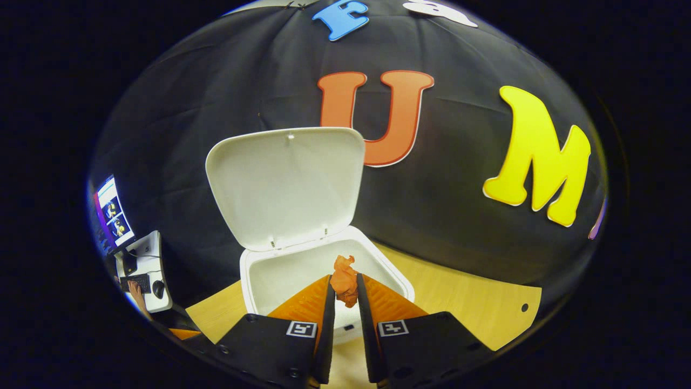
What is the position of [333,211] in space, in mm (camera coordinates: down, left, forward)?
(19, 21, 280)

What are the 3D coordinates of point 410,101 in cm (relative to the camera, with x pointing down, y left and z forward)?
(-26.5, -14.8, 32.3)

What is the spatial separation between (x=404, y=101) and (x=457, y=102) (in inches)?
5.14

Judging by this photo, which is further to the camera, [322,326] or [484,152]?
[484,152]

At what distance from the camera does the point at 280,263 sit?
26.3cm

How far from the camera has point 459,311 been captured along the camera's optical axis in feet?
1.112

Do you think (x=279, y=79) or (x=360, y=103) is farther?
(x=279, y=79)

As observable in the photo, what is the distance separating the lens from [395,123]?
1.218ft

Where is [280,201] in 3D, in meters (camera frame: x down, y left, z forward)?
(0.000, 0.088, 0.218)

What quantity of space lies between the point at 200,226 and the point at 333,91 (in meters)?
0.820

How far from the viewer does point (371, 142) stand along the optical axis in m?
0.431

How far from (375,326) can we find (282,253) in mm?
225

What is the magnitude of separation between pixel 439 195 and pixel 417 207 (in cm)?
7.3

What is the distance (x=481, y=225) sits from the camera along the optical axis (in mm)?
346

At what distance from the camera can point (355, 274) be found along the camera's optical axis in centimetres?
13.5

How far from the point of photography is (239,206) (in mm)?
186

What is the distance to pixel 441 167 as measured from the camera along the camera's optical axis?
35.5 cm

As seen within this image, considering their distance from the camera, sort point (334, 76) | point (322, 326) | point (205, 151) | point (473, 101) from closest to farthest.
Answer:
point (322, 326) < point (473, 101) < point (334, 76) < point (205, 151)

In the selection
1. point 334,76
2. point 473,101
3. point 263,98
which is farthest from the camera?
point 263,98

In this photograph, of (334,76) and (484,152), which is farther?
(334,76)

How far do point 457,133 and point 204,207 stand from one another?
894 mm

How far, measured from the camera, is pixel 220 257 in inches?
27.39

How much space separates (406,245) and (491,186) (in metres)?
0.343
